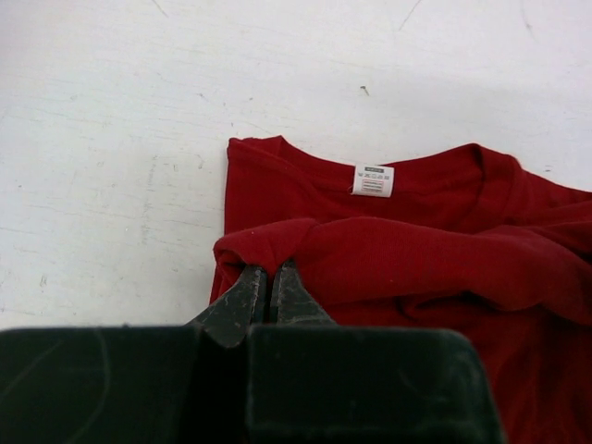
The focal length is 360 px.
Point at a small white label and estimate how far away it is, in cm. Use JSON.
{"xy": [373, 179], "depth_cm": 24.2}
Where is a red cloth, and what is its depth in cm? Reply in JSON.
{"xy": [475, 250], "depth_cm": 17.2}
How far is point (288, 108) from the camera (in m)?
0.273
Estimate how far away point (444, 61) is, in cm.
30.0
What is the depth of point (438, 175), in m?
0.255
